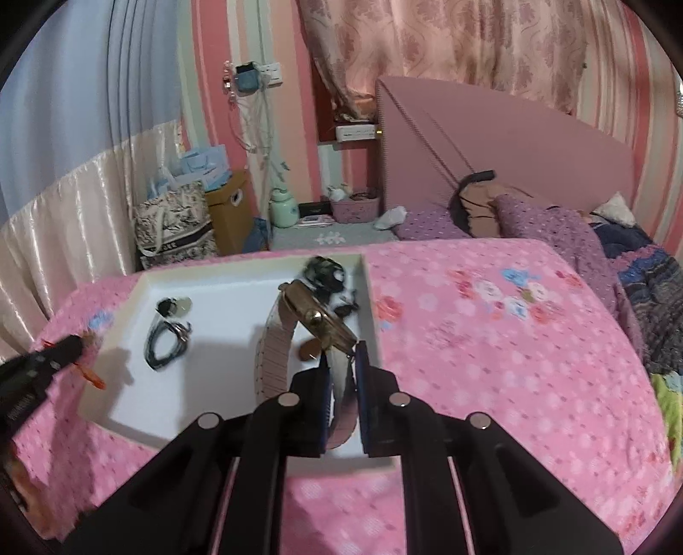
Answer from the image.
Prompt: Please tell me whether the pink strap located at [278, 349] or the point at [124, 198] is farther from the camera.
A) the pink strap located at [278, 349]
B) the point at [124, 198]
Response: B

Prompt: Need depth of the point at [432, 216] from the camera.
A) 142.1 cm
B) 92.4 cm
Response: B

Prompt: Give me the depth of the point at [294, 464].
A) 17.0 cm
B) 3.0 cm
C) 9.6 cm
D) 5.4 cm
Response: A

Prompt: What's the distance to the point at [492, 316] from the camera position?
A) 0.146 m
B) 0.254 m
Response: B

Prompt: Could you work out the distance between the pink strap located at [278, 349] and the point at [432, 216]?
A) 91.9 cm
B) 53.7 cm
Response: A

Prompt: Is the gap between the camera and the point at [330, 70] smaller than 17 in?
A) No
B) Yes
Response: A

